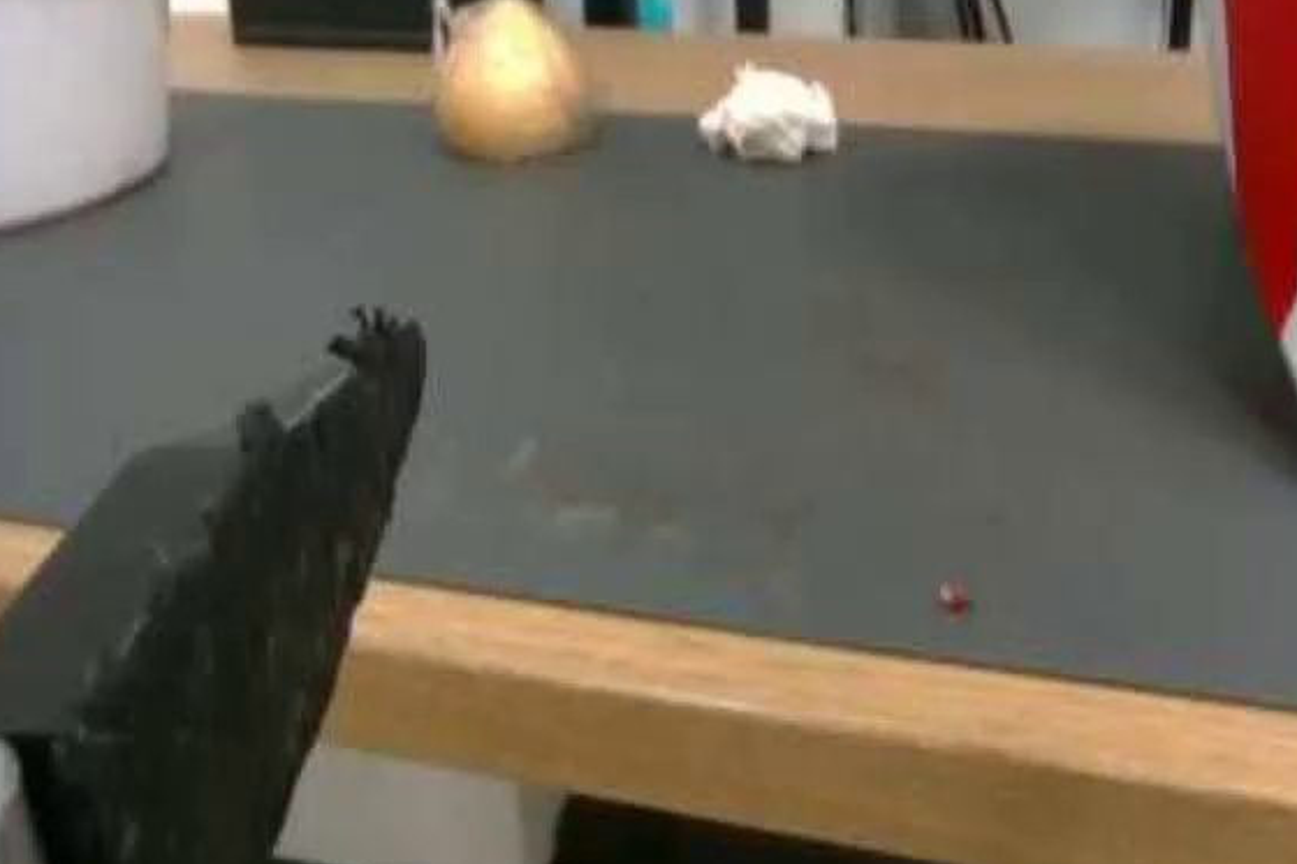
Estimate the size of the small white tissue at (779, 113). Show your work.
Physical span ≈ 6.9 cm
Edge pixels: (702, 113), (834, 113)
Span in pixels = 834 - 702 = 132 px
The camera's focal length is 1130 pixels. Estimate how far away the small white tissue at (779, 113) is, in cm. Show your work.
Distance = focal length × physical span / span in pixels = 1130 × 6.9 / 132 = 59.1 cm
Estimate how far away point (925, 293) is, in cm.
42.4
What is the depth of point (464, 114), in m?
0.558
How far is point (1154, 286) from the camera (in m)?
0.425
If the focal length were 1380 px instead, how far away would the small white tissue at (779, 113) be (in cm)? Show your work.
Distance = focal length × physical span / span in pixels = 1380 × 6.9 / 132 = 72.1 cm
